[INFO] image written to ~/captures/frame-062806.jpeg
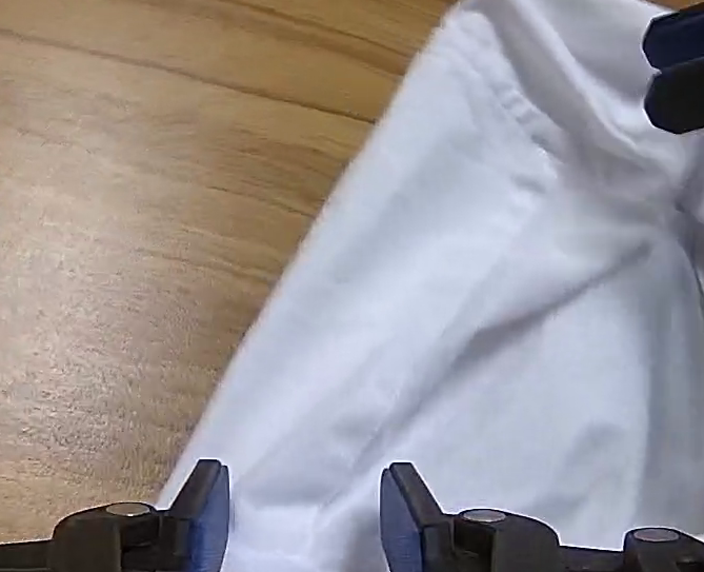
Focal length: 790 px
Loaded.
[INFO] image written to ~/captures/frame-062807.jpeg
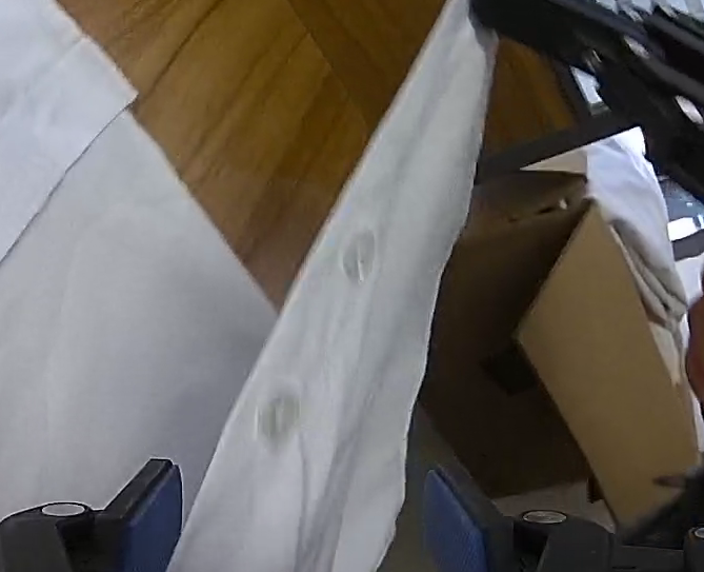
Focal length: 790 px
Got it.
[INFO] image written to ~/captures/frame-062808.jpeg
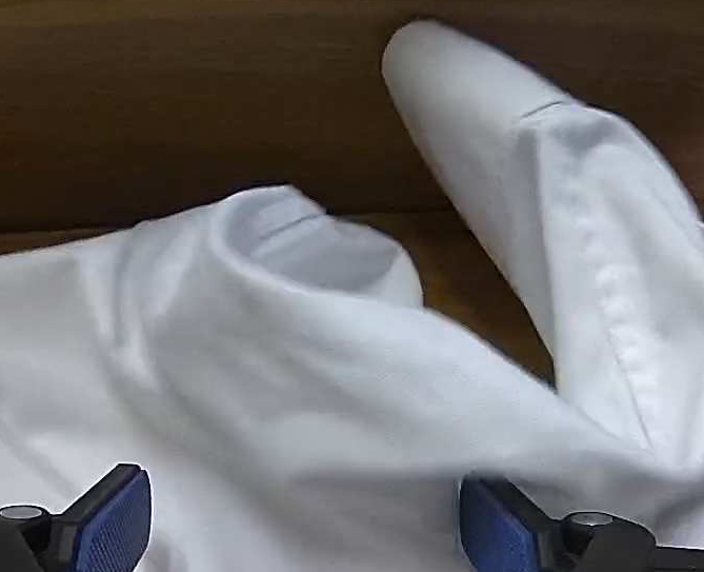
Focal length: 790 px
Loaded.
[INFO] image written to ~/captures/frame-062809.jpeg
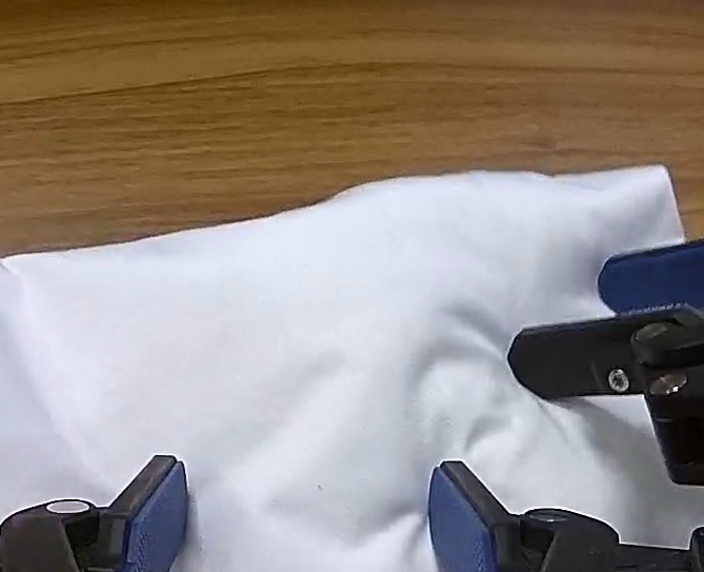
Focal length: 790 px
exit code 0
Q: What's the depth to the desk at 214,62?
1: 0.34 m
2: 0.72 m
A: 1
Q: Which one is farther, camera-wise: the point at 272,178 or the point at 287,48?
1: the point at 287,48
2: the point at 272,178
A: 1
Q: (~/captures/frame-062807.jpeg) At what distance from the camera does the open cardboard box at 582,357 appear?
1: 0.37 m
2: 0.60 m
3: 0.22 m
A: 2
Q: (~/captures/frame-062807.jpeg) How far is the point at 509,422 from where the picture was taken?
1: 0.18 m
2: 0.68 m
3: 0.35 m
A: 2
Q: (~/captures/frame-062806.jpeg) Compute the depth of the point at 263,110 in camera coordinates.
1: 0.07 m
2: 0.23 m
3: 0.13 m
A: 2
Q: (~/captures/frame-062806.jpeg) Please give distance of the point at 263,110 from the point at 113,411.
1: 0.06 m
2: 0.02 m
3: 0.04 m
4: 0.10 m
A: 4
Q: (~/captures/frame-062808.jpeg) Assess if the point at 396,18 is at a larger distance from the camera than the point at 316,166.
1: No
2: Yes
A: 1
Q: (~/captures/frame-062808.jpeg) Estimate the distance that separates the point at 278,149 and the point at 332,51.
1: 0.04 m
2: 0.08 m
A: 1
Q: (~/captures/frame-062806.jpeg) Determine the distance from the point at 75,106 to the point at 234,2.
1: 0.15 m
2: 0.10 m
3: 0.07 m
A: 3
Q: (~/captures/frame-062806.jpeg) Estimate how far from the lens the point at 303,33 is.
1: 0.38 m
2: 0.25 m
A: 2
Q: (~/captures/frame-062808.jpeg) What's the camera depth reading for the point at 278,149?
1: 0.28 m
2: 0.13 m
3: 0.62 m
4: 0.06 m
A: 1
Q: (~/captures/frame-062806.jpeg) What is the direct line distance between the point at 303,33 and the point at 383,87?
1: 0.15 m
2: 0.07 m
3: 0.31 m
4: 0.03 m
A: 4
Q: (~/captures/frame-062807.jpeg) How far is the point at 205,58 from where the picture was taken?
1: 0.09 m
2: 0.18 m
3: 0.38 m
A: 3
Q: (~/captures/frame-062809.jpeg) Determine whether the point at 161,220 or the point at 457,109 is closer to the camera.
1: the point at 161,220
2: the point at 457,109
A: 1
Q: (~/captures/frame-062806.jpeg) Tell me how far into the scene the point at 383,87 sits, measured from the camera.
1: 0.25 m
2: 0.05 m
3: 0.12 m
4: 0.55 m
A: 1
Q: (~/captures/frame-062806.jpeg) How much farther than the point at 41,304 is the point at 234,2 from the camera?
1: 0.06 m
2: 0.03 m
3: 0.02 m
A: 1
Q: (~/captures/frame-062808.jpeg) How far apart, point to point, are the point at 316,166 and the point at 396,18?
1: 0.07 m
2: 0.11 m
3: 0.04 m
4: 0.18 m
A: 1
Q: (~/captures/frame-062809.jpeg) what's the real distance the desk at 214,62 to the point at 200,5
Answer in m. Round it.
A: 0.05 m
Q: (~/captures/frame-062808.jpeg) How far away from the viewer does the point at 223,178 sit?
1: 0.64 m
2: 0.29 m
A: 2
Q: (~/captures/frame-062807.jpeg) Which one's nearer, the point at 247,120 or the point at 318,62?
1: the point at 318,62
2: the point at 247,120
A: 2
